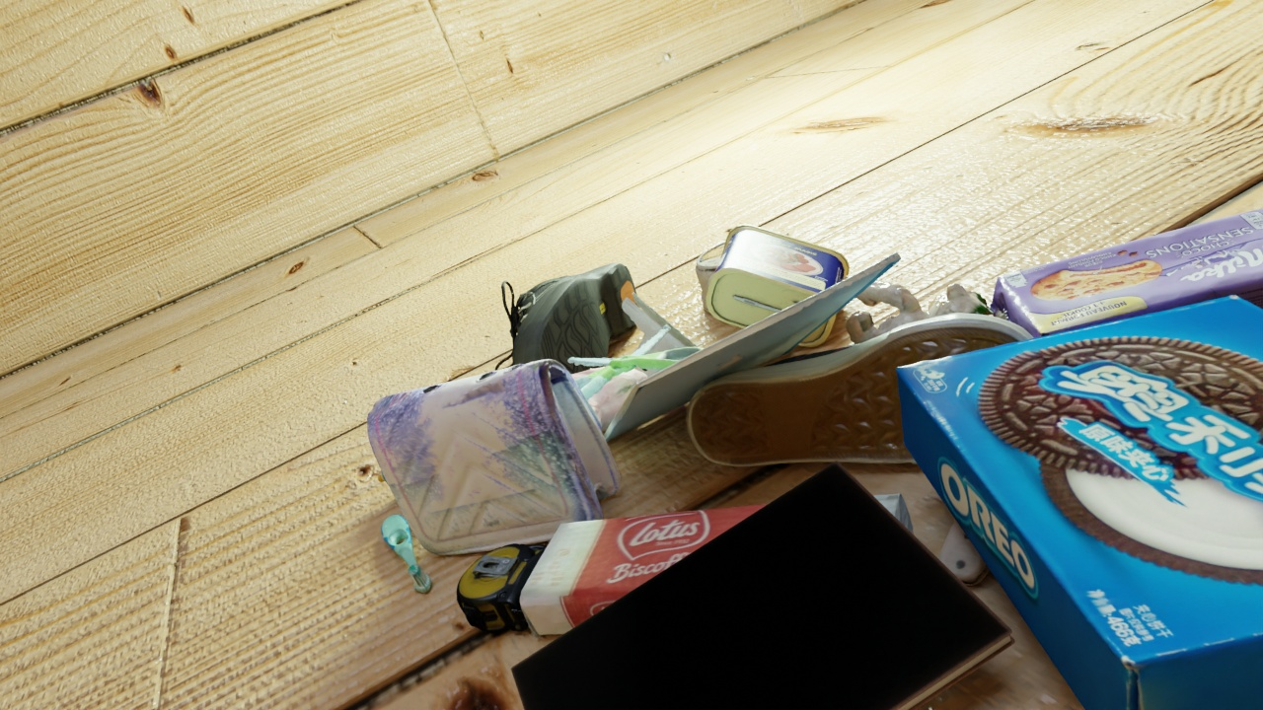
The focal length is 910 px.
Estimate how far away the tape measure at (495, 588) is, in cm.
58.4
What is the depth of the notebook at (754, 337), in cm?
64.4
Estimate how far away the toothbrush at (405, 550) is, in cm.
69.6
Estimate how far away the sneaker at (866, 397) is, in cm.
60.9
